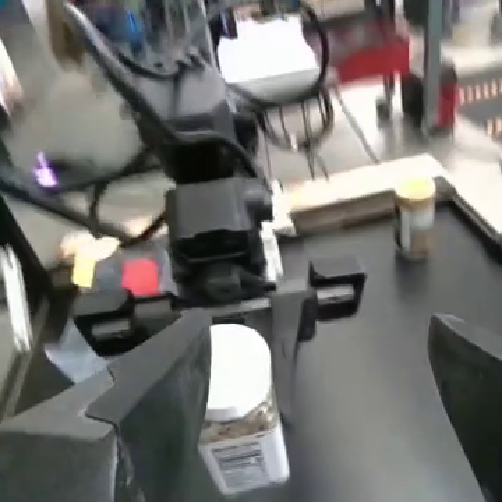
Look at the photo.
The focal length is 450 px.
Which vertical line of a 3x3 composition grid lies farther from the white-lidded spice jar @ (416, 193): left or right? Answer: left
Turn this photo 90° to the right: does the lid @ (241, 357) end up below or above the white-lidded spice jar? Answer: above
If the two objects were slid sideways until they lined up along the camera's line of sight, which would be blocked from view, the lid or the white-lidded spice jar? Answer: the white-lidded spice jar
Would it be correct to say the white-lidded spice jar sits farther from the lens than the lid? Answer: yes
